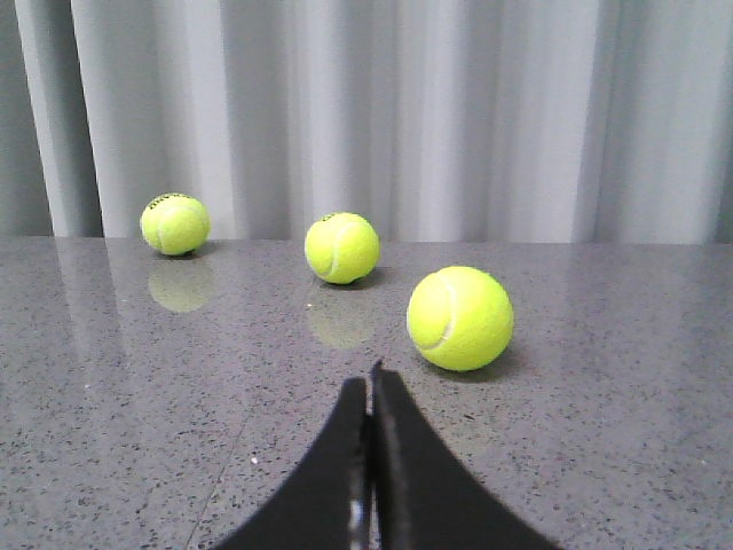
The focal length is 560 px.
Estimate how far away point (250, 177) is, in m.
0.658
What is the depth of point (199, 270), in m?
0.557
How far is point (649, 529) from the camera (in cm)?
23.0
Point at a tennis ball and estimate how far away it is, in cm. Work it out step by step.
Position in the image: (459, 309)
Edges: (407, 318), (512, 318)
Size in the image = 512 - 407 = 105 px
Actual size ≈ 6.5 cm
Distance from the camera = focal length × actual size / size in the image = 560 × 6.5 / 105 = 34.7 cm
